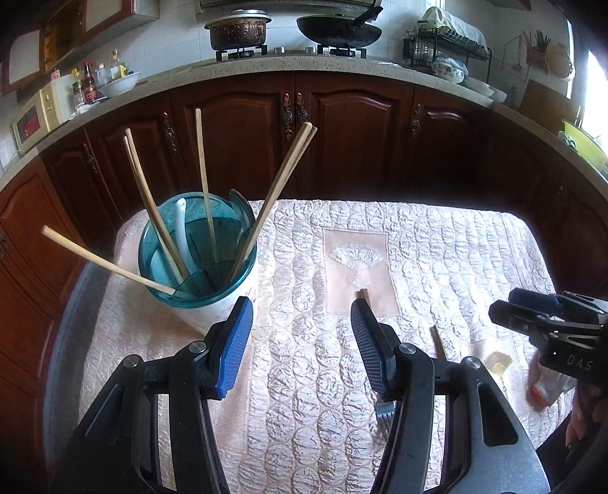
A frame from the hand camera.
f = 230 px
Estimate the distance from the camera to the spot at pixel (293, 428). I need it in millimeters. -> 190 millimeters
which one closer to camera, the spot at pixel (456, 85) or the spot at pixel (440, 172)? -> The spot at pixel (456, 85)
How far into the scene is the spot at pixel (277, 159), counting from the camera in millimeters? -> 756 millimeters
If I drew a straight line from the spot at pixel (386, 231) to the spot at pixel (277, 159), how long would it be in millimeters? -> 539 millimeters
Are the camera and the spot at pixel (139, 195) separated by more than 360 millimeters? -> Yes
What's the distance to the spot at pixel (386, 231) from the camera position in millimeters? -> 346 millimeters
